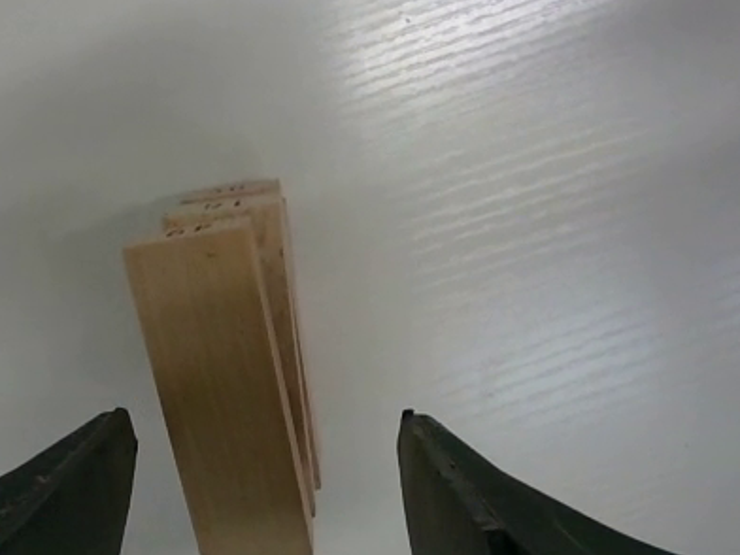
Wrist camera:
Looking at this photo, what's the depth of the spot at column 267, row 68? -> Estimated at 199 mm.
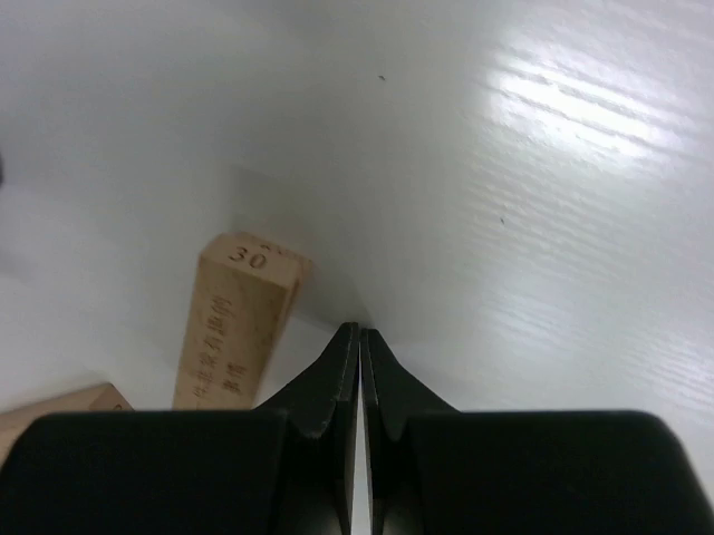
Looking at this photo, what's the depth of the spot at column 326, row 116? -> Estimated at 116 mm.
